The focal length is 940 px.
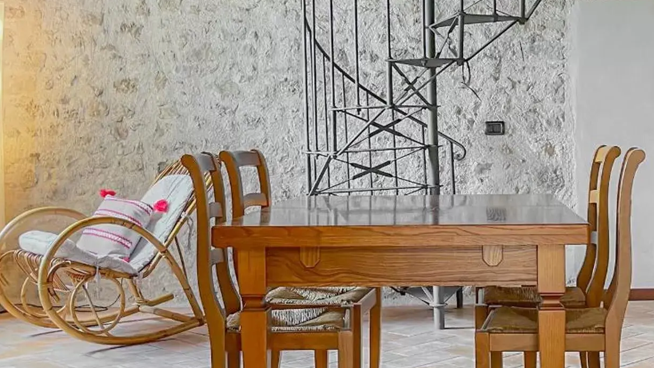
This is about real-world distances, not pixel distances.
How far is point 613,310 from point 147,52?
405 centimetres

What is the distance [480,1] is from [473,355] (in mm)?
2379

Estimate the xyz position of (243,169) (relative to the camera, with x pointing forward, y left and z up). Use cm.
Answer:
(606, 52, 10)

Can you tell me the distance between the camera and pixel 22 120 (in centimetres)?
605

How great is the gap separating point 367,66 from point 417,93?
2.43 ft

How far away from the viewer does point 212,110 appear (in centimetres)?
601

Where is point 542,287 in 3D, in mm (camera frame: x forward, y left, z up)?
(2533, -590, -283)

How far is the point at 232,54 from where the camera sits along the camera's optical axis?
5984 mm

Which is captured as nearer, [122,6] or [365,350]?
[365,350]

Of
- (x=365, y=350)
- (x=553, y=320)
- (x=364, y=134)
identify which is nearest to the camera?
(x=553, y=320)

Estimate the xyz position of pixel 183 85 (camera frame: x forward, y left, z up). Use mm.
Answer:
(6022, 896, 623)

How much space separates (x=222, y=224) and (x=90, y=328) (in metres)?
2.62

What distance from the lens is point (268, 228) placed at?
258cm

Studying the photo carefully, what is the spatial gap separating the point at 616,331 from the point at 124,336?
9.94ft

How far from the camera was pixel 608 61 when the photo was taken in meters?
5.75

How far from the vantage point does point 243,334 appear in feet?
8.85

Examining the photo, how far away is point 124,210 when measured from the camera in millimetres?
5207

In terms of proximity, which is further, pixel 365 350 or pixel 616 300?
pixel 365 350

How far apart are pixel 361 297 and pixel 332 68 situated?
2860 mm

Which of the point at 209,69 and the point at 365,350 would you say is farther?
the point at 209,69

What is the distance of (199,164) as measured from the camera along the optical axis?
2.88 metres

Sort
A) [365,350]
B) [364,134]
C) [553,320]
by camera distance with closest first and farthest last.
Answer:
[553,320] → [365,350] → [364,134]

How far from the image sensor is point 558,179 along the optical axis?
5.85m
